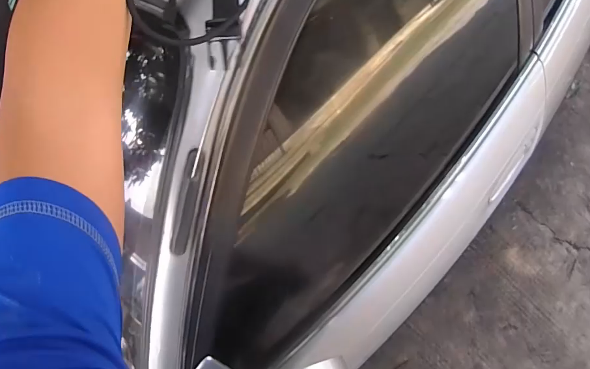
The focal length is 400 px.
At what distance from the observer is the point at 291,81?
3.408 feet

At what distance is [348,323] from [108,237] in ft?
1.69

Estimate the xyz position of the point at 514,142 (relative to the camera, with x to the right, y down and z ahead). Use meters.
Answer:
(0.415, -0.067, 0.679)

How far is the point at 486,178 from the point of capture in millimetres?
671

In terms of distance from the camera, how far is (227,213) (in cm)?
43.2

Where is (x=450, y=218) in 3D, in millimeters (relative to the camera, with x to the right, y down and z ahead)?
(265, 64, 657)

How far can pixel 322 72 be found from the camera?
3.666ft

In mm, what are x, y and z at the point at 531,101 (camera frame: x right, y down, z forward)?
(455, -145, 666)

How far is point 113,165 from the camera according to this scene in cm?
24.0

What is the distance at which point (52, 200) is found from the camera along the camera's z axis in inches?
7.10

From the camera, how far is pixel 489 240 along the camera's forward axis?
1.34 meters

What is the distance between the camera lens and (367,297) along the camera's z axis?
0.64 metres

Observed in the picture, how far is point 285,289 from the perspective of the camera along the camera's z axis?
0.87 m
